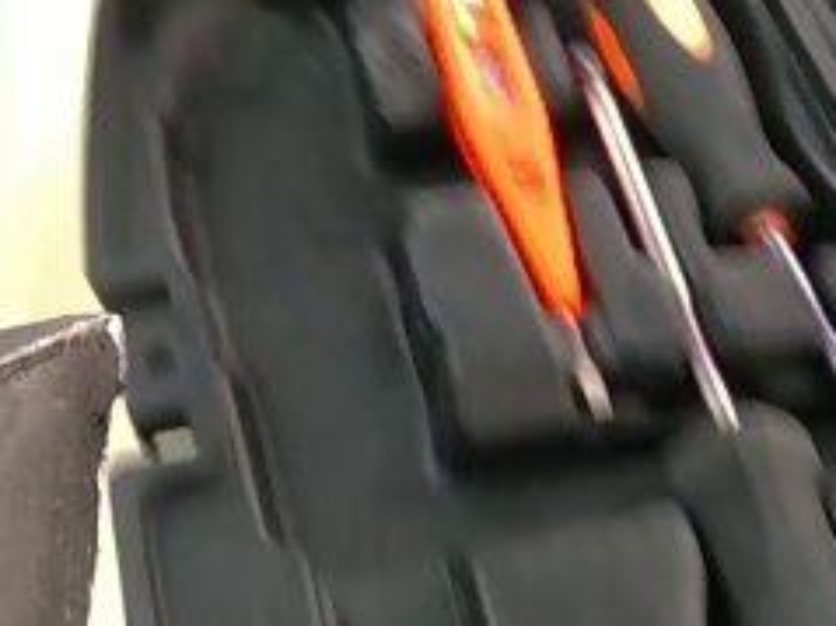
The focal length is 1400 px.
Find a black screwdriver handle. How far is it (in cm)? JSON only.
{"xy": [659, 33], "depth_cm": 27.8}
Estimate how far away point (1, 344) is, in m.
0.083
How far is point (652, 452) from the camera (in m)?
0.230
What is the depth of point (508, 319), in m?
0.233
